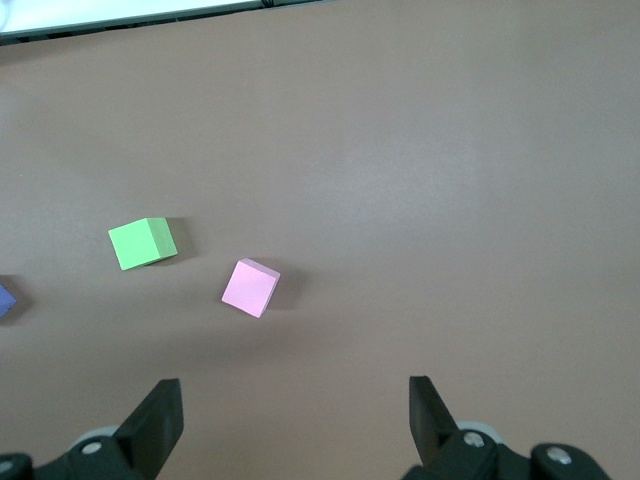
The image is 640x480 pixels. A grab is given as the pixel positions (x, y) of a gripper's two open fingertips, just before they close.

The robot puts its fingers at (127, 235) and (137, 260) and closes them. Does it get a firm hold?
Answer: No

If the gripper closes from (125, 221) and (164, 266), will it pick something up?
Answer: Yes

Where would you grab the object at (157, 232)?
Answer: [[138, 216], [153, 269]]

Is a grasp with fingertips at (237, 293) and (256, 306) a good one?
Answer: No

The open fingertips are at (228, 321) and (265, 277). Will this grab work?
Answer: No

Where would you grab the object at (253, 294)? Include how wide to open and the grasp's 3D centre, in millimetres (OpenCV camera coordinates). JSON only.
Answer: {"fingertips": [[228, 274], [279, 297]], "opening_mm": 82, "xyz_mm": [-99, 64, 564]}

